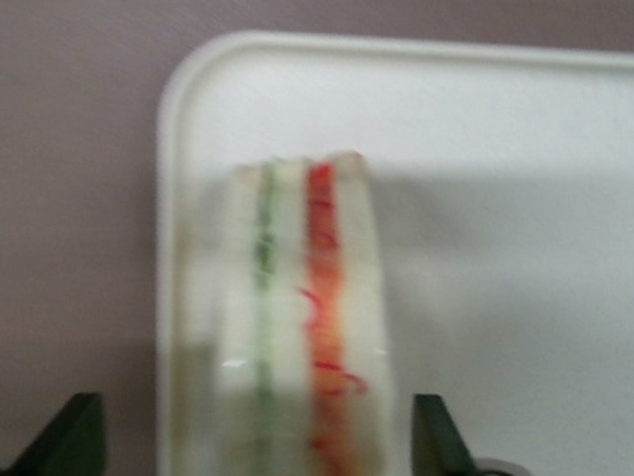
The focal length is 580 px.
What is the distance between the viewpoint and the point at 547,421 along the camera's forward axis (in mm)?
241

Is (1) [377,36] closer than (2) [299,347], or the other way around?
(2) [299,347]

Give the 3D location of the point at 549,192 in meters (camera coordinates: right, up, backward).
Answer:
(0.087, 0.017, -0.220)

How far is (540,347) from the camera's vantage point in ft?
0.77

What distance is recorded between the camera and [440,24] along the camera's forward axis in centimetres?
20.9

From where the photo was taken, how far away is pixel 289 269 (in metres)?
0.19

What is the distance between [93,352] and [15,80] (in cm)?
10.9

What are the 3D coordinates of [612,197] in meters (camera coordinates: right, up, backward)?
(0.111, 0.015, -0.221)

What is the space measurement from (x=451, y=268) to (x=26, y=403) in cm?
18.1

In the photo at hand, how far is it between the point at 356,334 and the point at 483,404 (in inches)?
3.58

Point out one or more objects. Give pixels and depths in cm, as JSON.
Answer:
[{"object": "sandwich", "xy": [302, 379], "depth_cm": 16.6}]

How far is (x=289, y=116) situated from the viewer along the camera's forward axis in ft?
0.69

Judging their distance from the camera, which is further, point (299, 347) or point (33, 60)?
point (33, 60)

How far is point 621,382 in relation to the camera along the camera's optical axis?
0.24 meters

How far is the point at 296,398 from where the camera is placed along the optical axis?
0.536ft

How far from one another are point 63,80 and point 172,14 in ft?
0.15

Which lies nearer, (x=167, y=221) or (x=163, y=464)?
(x=167, y=221)

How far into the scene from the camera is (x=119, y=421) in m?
0.24
